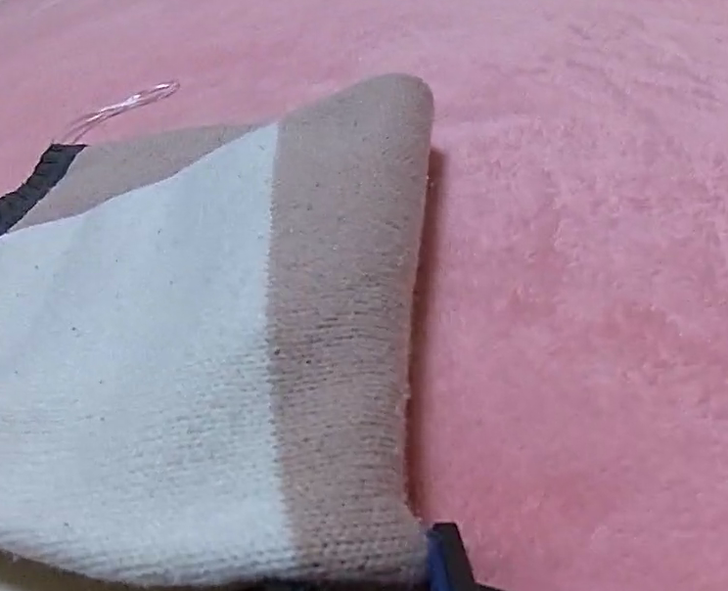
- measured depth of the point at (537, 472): 123 millimeters
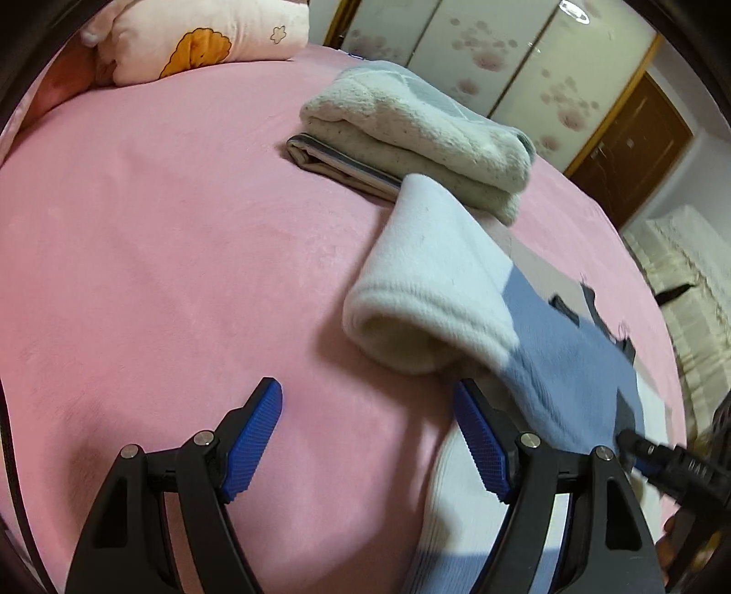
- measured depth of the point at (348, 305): 125 millimeters
